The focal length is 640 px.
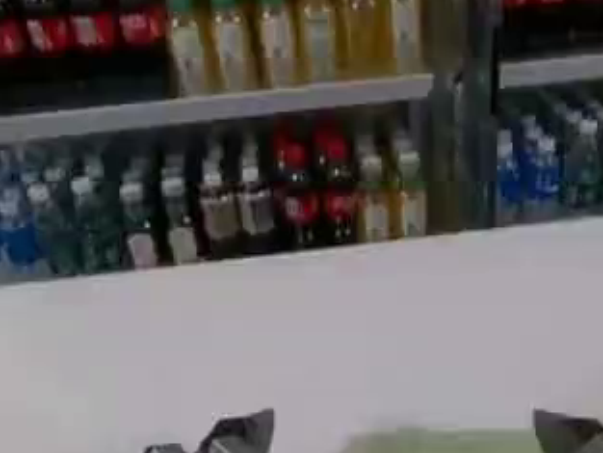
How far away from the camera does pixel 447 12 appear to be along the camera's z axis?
1.017m

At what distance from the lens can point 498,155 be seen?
3.628 feet

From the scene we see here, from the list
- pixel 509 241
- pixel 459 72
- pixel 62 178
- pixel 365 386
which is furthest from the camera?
pixel 62 178

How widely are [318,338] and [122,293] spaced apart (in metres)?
0.145

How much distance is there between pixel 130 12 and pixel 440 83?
516mm

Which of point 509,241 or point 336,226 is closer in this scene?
point 509,241

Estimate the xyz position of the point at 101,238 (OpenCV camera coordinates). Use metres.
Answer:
(-0.361, 0.023, 1.204)

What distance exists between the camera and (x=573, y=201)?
1.222 meters

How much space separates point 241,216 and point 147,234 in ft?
0.571

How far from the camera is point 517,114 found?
132.0 centimetres

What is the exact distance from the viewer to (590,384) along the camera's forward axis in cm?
29.7

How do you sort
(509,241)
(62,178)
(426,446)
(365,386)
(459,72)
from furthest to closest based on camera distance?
(62,178) → (459,72) → (509,241) → (365,386) → (426,446)

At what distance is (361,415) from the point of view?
299 millimetres

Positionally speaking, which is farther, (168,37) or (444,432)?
(168,37)

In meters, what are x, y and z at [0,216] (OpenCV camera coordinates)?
(-0.527, -0.015, 1.184)

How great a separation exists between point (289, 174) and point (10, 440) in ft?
2.922

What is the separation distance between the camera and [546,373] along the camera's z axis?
0.308 metres

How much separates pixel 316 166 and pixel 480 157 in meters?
0.298

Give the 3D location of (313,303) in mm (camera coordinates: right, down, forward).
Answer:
(8, 48, 391)

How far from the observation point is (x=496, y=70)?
1.037m

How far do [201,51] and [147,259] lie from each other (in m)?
0.388

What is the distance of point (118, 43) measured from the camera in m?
1.080

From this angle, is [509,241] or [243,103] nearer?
[509,241]
